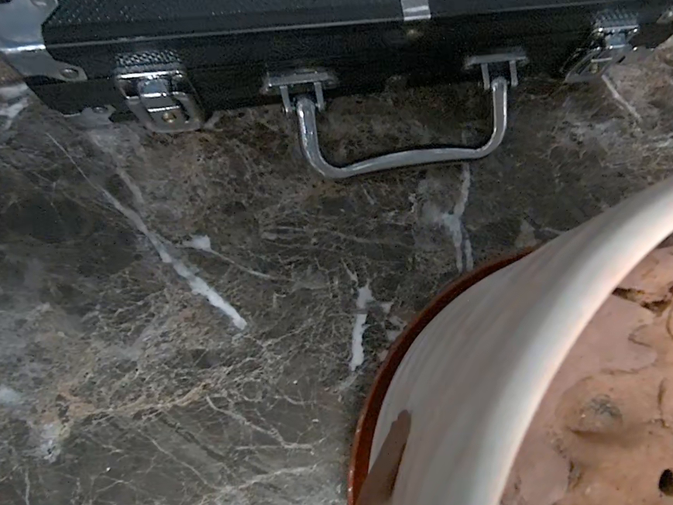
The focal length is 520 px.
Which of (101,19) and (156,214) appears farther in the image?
(156,214)

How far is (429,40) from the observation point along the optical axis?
0.774 feet

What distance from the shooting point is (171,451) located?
0.25m

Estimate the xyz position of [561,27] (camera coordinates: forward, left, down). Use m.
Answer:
(0.238, -0.105, -0.098)

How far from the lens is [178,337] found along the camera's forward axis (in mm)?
257

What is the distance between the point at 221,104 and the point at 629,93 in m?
0.22

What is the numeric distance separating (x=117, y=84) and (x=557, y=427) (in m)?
0.20

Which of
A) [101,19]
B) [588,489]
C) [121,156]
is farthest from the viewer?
[121,156]

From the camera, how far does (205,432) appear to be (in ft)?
0.82

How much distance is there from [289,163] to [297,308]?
6.7 cm

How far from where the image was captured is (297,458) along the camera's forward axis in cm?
24.8

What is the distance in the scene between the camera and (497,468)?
7.1 cm

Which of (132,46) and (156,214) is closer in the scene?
(132,46)

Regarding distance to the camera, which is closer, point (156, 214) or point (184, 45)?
point (184, 45)

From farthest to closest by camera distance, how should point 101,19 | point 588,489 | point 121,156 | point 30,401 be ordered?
1. point 121,156
2. point 30,401
3. point 101,19
4. point 588,489

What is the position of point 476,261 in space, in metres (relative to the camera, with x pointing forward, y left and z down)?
(0.266, -0.074, 0.004)

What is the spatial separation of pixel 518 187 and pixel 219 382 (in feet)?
0.58

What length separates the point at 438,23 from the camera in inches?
8.87

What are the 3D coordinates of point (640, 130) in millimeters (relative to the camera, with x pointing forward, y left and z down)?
(281, -175, -67)

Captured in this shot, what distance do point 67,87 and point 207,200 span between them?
65mm

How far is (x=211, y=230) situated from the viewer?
0.873 ft

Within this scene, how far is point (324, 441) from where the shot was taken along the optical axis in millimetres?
249

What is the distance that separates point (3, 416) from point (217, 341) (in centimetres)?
9.0
